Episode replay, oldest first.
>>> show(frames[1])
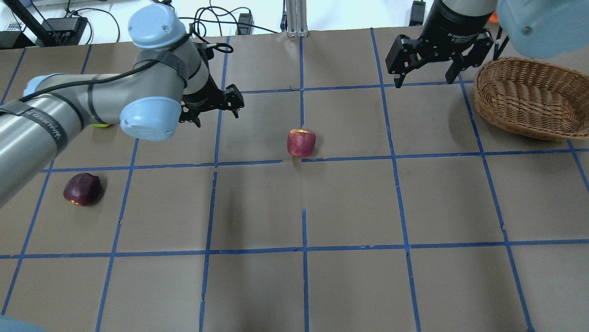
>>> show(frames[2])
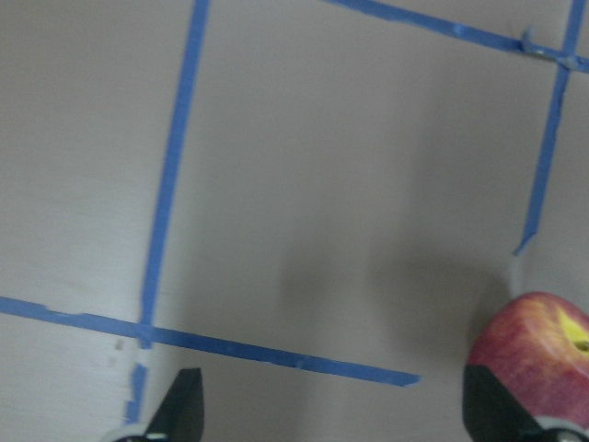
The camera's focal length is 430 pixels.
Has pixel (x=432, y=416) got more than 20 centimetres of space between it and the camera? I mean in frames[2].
Yep
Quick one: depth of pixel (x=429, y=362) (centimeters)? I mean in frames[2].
29.8 centimetres
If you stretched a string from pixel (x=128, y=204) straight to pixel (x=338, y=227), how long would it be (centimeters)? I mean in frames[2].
13.9 centimetres
